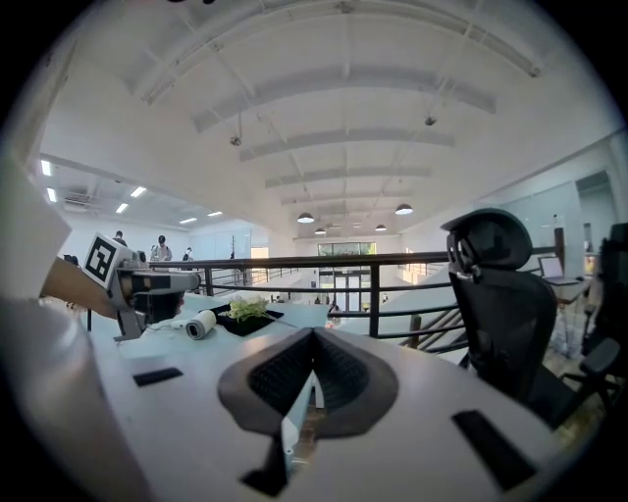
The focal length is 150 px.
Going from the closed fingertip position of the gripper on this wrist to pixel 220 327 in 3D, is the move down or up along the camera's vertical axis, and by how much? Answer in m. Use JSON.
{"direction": "down", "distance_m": 0.240}

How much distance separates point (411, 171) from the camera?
389.9 cm

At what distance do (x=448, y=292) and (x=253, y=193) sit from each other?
223.26 inches

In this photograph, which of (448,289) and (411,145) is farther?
(411,145)

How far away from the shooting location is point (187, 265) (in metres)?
1.27

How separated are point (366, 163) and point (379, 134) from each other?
1.23m

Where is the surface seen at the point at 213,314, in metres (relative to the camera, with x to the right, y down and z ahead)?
(-0.398, 0.240, 0.486)

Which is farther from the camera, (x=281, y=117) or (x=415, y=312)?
(x=281, y=117)

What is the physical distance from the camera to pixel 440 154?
295.1 cm

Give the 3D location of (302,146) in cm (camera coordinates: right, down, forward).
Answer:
(-30.8, -250.6, 305.1)

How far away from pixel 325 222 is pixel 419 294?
5.45 metres

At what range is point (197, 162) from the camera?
2.43 metres

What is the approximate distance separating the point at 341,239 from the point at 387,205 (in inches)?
100.83

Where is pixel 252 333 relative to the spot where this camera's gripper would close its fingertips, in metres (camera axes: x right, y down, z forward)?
(-0.218, 0.237, 0.361)

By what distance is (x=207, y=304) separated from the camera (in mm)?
736

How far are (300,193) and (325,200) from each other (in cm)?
99.9

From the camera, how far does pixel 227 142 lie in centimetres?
264.5

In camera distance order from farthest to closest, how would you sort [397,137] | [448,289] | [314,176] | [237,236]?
[237,236], [314,176], [397,137], [448,289]

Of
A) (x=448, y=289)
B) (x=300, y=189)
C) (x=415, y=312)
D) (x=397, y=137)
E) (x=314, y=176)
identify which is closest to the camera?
(x=415, y=312)

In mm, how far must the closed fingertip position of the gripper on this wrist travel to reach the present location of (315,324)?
511

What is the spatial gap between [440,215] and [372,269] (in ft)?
15.16

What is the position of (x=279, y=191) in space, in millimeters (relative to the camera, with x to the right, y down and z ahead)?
(-1386, -2314, 5289)

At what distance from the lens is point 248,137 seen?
8.942 ft

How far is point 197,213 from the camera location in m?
5.42

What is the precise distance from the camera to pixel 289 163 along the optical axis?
3.87m

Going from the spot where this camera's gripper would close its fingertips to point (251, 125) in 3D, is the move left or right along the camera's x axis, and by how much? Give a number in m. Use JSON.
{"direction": "left", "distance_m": 1.322}

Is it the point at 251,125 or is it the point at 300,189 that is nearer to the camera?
the point at 251,125
